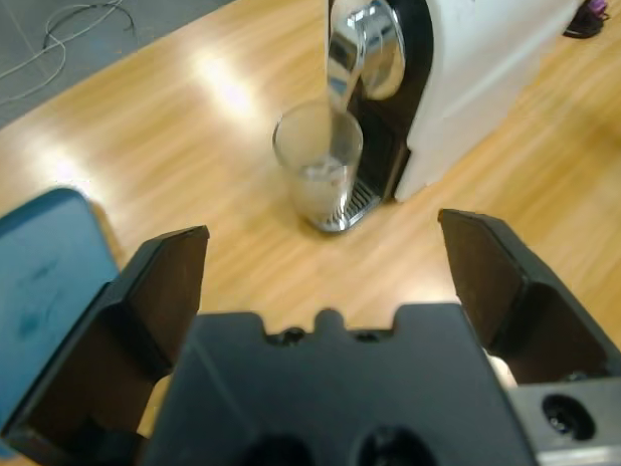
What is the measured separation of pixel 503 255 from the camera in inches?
3.09

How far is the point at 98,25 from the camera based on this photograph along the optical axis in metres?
1.62

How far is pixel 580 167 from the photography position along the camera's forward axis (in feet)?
1.14

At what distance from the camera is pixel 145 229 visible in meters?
0.34

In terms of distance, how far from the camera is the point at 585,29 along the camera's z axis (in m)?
0.43

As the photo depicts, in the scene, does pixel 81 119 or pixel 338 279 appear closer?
pixel 338 279

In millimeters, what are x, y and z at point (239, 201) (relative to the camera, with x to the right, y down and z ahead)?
(-81, -36, 345)

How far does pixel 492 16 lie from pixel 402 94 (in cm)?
6.1

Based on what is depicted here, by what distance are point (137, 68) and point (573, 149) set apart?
58.1cm

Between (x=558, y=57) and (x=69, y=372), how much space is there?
0.61 metres

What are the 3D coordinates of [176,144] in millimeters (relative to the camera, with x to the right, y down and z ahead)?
(-164, -109, 379)

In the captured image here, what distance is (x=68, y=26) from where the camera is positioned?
5.376 feet

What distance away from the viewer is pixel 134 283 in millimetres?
77

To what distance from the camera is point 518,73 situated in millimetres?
257

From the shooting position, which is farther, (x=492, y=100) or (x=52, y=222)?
(x=52, y=222)

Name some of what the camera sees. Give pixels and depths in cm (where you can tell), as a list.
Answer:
- glass (318,171)
- chrome spout (364,48): 17.9 cm

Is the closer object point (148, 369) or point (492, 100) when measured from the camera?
point (148, 369)

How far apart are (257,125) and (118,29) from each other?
1785 mm
